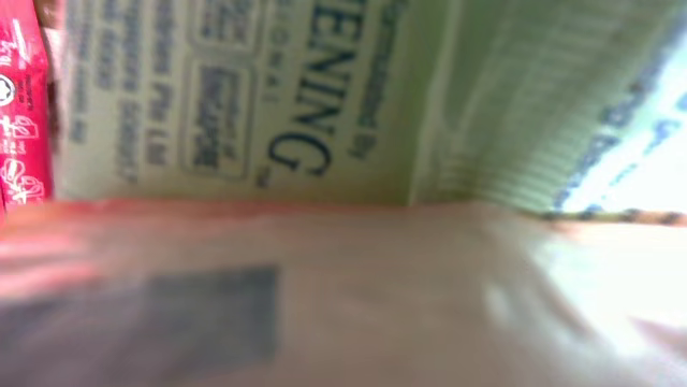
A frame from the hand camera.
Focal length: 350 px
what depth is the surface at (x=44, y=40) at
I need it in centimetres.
~9.0 centimeters
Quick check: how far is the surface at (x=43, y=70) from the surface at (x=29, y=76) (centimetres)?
~0.4 centimeters
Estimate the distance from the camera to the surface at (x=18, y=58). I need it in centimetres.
~8.8 centimeters
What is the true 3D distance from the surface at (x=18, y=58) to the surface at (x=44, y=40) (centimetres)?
~0.8 centimeters
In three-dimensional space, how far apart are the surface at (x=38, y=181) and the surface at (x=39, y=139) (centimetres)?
~1.2 centimeters
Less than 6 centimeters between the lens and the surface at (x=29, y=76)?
No
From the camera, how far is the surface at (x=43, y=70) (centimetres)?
~9.2 centimeters
